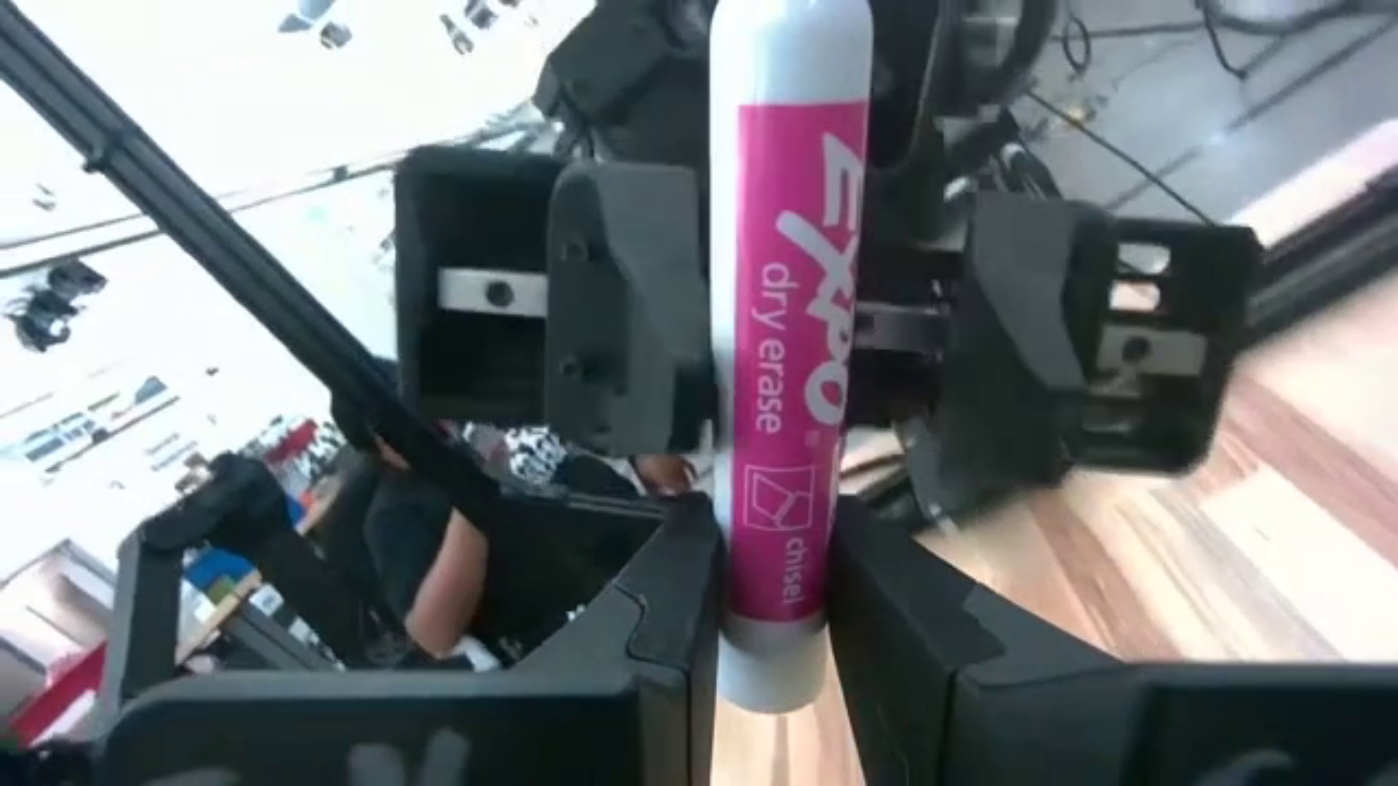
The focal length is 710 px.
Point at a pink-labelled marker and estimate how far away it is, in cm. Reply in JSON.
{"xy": [785, 328], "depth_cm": 8.2}
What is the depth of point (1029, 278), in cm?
14.0
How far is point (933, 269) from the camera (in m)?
0.15
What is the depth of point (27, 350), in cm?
376.6
